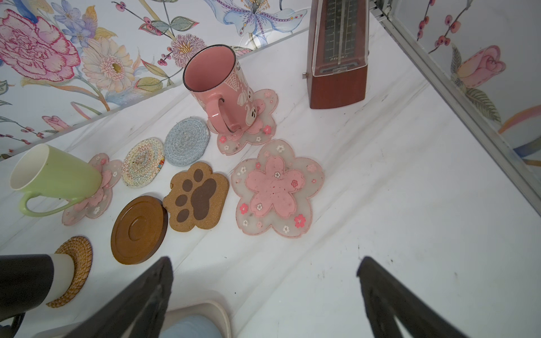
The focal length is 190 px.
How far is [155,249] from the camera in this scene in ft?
1.032

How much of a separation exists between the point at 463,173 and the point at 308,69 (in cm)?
25.9

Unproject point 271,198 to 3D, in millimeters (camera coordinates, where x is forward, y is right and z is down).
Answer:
(300, 13, 58)

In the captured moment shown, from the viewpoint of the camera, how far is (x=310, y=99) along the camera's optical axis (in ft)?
1.083

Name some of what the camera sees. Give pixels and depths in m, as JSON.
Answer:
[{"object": "rattan mat", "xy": [77, 263], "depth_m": 0.344}, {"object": "free flower mat", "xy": [276, 187], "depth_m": 0.305}]

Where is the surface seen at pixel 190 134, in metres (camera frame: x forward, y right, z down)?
(0.394, -0.152, -0.049)

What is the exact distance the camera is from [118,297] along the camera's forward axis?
68mm

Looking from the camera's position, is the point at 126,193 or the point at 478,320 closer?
the point at 478,320

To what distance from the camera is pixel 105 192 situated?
39.8 cm

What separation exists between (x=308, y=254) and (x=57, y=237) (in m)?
0.502

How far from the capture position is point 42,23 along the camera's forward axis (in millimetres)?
369

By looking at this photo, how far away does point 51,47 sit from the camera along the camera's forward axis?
1.321 feet

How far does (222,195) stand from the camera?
32.2 centimetres

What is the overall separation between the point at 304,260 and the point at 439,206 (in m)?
0.184

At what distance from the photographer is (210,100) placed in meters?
0.260

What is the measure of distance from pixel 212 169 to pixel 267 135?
0.119m

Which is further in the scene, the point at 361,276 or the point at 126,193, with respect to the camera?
the point at 126,193

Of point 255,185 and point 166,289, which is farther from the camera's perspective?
point 255,185
